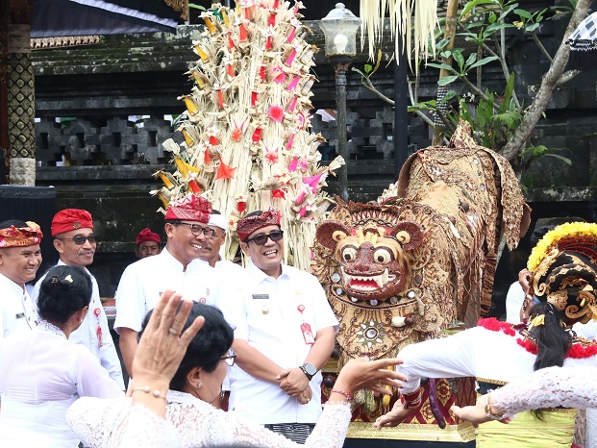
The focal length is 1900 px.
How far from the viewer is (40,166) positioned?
20.2 metres

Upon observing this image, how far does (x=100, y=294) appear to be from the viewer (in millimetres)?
19427

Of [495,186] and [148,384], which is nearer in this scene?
[148,384]

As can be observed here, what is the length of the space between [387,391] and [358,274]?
11.6 feet

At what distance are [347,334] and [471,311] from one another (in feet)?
7.99

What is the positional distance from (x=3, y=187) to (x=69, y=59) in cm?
641

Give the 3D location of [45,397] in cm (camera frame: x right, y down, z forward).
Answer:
(-95, 65, 713)

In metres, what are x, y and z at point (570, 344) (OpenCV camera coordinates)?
(1.02, 0.45, 7.11)

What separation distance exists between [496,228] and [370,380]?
6.97 meters

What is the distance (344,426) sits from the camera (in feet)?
19.7

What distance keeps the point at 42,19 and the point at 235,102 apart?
15.1ft

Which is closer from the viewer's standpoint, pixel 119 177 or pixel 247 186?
pixel 247 186

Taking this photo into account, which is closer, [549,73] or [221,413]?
[221,413]

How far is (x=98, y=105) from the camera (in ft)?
65.7

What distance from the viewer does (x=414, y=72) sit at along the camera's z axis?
18745 millimetres

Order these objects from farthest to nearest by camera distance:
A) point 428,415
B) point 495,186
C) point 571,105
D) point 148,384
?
point 571,105, point 495,186, point 428,415, point 148,384

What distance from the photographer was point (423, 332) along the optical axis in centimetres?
1055

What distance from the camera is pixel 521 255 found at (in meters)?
17.9

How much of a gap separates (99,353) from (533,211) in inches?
312

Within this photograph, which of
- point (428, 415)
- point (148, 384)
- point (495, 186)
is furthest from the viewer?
point (495, 186)

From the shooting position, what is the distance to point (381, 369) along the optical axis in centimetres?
637

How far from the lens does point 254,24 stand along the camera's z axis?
1360cm

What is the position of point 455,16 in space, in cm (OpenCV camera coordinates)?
(134, -177, 1622)
